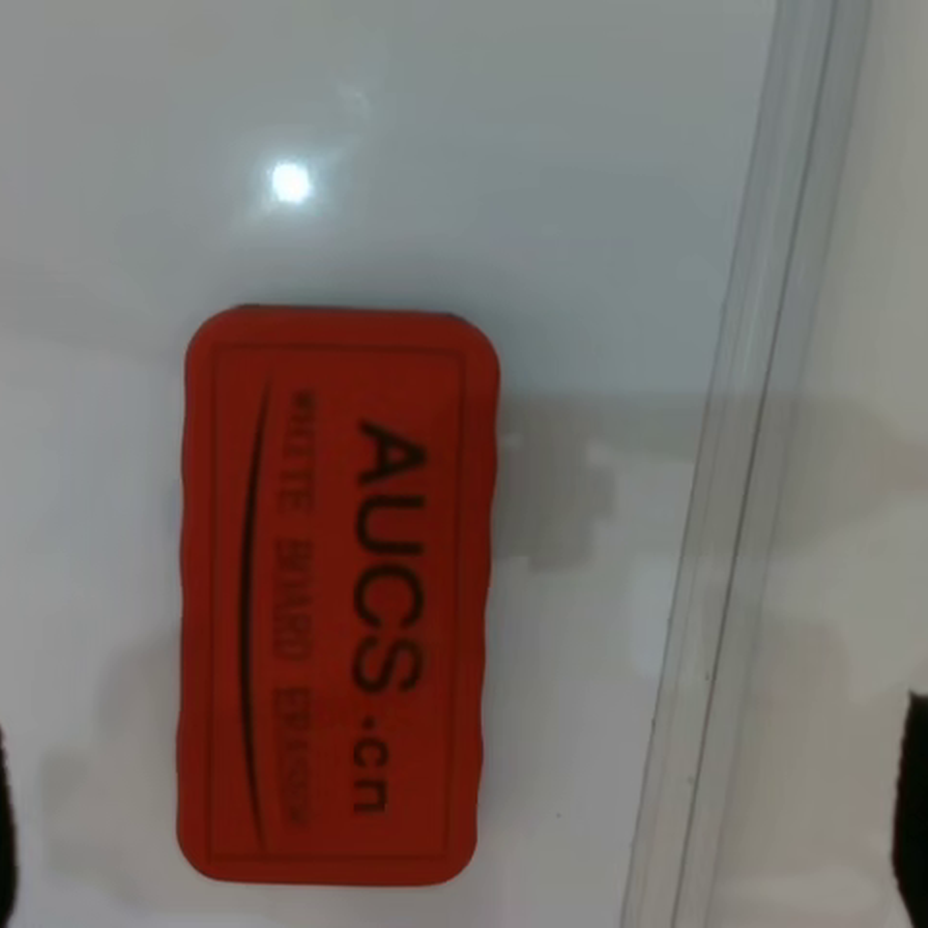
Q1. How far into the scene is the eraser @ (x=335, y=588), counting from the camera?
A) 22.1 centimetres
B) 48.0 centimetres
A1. A) 22.1 centimetres

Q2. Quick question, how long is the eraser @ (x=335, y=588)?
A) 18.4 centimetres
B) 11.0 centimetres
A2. B) 11.0 centimetres

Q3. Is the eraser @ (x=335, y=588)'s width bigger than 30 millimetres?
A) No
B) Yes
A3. B) Yes

